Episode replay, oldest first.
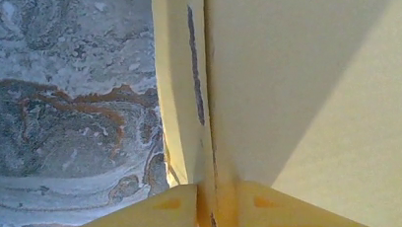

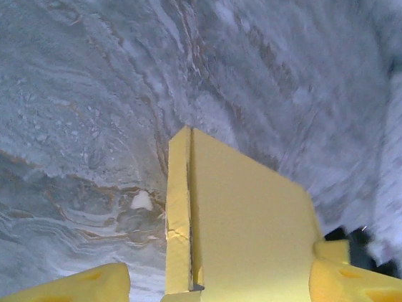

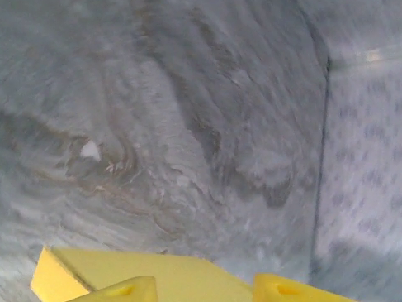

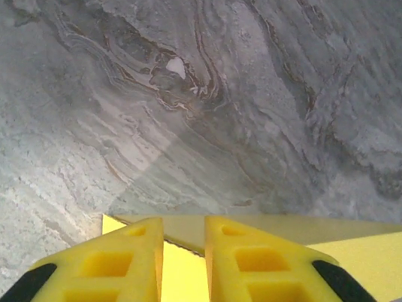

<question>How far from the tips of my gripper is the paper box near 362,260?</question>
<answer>roughly 13.4 centimeters</answer>
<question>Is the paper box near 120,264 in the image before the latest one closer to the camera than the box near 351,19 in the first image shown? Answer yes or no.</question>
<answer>no</answer>
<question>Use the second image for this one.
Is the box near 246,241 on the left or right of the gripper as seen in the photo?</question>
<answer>right</answer>
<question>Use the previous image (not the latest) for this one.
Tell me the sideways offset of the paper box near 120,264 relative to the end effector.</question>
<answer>6.3 centimeters to the left</answer>
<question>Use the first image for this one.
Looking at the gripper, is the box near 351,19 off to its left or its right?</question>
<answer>right</answer>
